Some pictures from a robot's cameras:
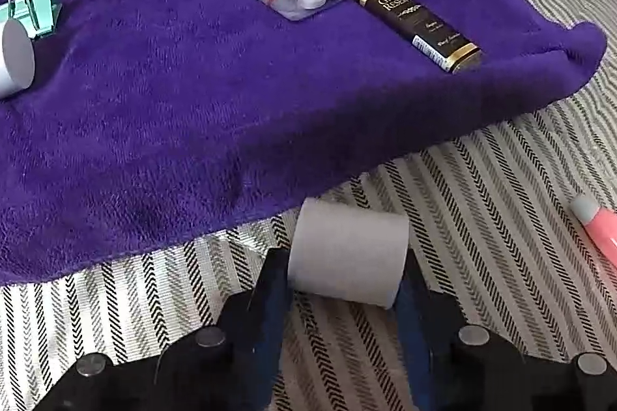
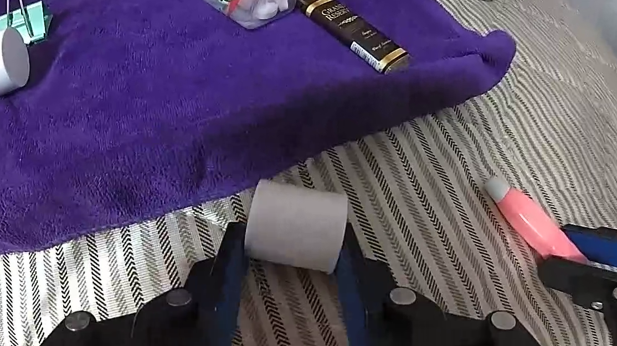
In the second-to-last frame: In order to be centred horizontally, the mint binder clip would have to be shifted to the right.
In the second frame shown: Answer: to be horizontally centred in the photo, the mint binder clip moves right.
